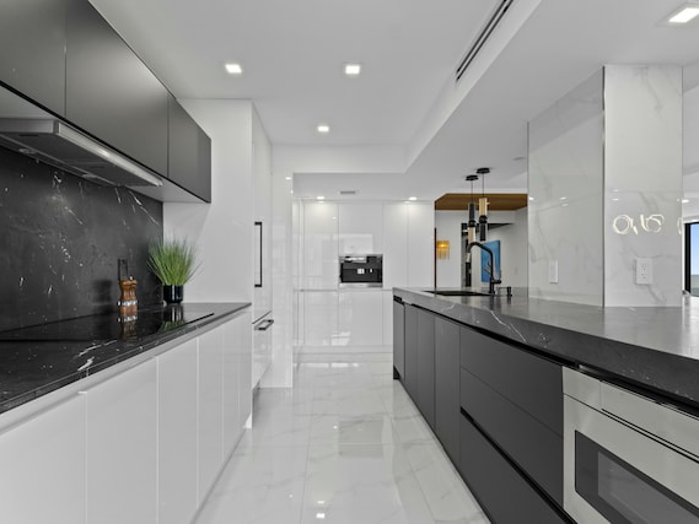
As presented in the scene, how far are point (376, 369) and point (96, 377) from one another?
4.41 m

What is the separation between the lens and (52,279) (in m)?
2.02

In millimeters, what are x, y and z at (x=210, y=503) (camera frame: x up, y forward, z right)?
(-1166, 2176, -669)

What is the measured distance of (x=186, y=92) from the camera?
3.24 m

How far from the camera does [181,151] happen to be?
2.66 metres

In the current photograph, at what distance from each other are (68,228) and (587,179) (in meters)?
2.68

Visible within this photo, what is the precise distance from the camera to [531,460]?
1539 millimetres

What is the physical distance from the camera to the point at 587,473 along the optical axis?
121 centimetres

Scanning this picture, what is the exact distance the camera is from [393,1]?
214cm

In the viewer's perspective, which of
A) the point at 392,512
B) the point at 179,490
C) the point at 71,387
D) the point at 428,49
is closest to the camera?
the point at 71,387

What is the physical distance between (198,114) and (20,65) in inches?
86.3

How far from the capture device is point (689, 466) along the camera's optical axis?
0.87m

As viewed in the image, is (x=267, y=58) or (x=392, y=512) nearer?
(x=392, y=512)

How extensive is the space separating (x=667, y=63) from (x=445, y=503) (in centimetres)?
246

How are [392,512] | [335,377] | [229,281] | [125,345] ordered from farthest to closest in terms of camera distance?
[335,377] > [229,281] > [392,512] > [125,345]

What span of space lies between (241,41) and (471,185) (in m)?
4.06

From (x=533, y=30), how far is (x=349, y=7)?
2.81 ft

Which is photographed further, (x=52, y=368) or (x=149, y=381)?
(x=149, y=381)

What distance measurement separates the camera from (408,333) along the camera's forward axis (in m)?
3.99

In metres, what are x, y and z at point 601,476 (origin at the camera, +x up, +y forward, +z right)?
(-0.54, 1.15, 0.63)

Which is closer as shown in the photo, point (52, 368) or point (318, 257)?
point (52, 368)

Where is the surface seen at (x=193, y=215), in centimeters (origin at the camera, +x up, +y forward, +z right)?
(34, 331, -114)

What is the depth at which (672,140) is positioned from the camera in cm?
236
